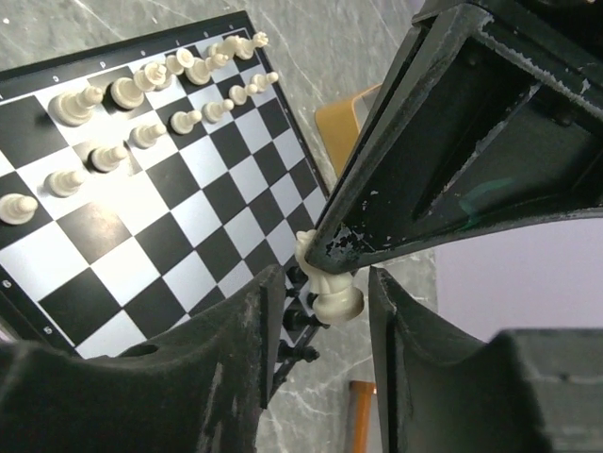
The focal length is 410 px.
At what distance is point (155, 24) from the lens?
319 millimetres

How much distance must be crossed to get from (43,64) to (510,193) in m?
0.259

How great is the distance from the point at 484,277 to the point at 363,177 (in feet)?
1.870

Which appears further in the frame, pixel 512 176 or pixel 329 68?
pixel 329 68

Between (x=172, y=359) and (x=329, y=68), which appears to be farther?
(x=329, y=68)

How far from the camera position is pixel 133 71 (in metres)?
0.284

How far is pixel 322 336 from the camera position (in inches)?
16.69

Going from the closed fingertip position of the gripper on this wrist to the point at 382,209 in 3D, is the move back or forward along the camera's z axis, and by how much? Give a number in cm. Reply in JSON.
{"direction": "back", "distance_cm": 3.1}

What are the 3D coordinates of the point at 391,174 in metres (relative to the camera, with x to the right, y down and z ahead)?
(0.025, -0.014, 0.112)

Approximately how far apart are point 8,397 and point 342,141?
1.417 ft

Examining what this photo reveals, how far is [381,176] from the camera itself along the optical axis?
11.2 centimetres

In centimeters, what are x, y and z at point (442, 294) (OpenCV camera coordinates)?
(23.0, 11.1, 64.6)

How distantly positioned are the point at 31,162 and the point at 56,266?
2.27 inches

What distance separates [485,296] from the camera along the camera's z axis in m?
0.602

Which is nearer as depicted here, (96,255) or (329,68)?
(96,255)

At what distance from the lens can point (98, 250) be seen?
25.5 cm

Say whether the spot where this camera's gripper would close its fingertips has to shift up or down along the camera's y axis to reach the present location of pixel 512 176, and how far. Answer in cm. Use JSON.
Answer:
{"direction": "up", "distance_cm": 3.2}

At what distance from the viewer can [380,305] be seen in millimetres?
102

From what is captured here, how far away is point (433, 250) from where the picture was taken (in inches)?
25.98

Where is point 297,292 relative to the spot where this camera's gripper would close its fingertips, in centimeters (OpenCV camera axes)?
(-1.2, 4.2, 22.6)

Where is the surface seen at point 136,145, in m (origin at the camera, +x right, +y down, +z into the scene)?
(-0.108, -0.053, 0.280)

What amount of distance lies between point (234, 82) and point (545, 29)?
11.76 inches

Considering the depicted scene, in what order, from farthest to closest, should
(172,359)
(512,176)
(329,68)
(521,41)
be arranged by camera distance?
1. (329,68)
2. (512,176)
3. (521,41)
4. (172,359)

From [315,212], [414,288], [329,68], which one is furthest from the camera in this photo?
[414,288]

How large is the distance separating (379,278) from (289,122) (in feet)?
0.993

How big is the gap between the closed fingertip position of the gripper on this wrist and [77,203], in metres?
0.174

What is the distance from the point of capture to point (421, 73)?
9.1 centimetres
